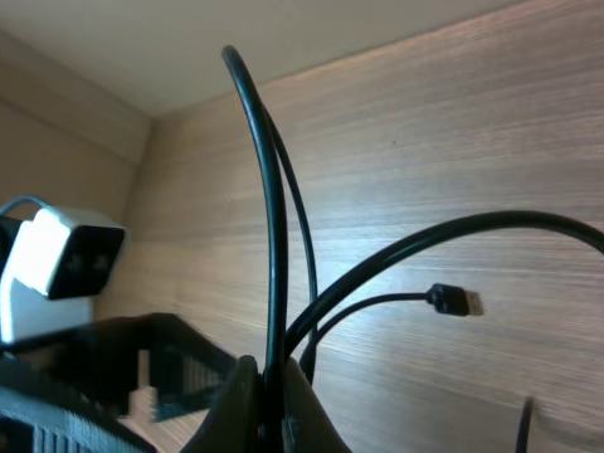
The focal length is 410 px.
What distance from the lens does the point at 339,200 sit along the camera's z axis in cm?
49.5

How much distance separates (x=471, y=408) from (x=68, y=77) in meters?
0.84

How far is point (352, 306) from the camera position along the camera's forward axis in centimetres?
44.0

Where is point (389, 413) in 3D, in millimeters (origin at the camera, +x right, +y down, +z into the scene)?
(80, 173, 386)

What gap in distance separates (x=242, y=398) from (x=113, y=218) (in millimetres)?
836

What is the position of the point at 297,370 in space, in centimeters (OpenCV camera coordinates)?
(-0.1, 2.9, 8.3)

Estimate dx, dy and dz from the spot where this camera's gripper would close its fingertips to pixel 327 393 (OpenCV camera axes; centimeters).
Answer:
(3.4, 13.9, 33.4)

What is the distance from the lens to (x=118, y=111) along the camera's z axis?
82.0 cm

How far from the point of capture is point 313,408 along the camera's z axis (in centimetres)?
6.8

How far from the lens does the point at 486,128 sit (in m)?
0.41

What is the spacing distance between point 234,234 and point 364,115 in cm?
24.4

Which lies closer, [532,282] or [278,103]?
[532,282]

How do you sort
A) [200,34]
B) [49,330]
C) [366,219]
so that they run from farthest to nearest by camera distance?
[200,34]
[366,219]
[49,330]

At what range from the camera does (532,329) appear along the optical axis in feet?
1.11

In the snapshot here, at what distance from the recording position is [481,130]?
1.359 ft

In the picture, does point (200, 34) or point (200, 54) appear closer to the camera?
point (200, 34)

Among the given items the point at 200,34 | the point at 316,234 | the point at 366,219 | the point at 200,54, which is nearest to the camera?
the point at 366,219

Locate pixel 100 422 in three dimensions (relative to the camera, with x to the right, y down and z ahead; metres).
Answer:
(-0.072, 0.070, 0.140)

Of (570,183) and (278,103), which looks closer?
(570,183)

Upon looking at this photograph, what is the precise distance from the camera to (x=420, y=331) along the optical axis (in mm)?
390

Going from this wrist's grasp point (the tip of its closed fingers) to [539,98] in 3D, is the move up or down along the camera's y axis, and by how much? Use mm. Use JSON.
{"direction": "up", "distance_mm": 152}

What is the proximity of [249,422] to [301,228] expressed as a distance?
0.45 meters

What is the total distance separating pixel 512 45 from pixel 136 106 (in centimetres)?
70.0

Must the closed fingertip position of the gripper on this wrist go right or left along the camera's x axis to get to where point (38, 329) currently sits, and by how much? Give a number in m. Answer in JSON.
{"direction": "left", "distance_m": 0.126}

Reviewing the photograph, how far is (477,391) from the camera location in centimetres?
34.8

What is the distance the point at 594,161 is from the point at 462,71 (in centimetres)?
16.4

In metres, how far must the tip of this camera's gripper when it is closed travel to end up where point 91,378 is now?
0.16
